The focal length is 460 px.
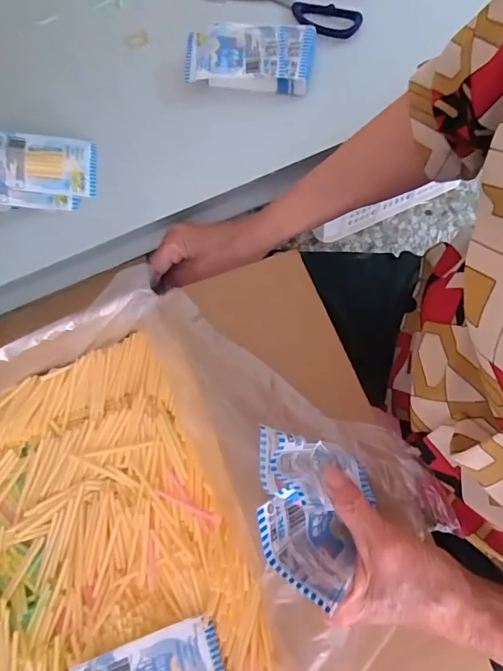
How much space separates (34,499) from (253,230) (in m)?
0.307

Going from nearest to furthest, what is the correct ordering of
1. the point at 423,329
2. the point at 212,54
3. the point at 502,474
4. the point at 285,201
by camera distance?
the point at 502,474, the point at 423,329, the point at 285,201, the point at 212,54

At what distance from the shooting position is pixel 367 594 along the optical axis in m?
0.271

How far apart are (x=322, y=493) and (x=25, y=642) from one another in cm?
28.4

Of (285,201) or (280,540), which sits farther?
(285,201)

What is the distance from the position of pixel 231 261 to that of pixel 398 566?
297 millimetres

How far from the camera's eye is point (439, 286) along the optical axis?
14.93 inches

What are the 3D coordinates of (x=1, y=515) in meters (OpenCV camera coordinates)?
(-0.216, 0.156, 0.426)

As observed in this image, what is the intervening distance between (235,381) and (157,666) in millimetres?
215

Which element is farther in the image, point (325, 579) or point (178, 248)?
point (178, 248)

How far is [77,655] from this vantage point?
1.220ft

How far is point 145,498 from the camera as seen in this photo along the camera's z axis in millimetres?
406

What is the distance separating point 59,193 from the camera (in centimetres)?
45.4

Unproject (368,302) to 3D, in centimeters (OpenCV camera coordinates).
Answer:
(13.5, -3.8, 51.3)

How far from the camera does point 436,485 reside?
12.66 inches

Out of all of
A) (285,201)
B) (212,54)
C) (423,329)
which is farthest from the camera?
(212,54)

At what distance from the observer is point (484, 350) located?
0.242 meters

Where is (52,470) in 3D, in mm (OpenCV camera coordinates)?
(-176, 120, 430)

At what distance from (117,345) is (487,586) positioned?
0.363 metres

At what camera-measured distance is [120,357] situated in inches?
18.09

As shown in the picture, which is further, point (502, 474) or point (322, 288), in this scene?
point (322, 288)

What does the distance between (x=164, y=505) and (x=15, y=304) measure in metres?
0.253

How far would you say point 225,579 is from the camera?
36.7 centimetres
